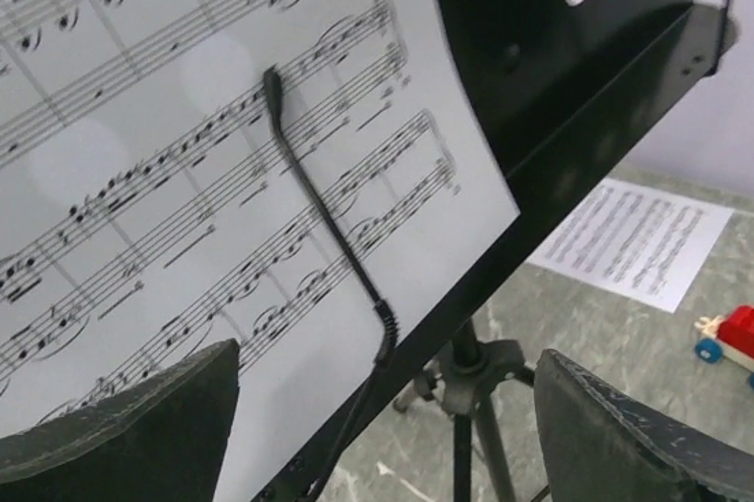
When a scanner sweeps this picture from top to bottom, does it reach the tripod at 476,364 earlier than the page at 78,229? No
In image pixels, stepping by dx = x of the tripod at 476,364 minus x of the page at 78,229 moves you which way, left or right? Right
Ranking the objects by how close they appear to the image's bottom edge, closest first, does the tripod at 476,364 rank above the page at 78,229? Yes
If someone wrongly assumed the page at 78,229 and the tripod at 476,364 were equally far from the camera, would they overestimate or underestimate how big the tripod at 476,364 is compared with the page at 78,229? Underestimate
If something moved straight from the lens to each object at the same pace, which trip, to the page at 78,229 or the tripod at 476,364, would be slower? The tripod
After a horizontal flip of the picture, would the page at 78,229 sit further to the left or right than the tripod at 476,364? Right
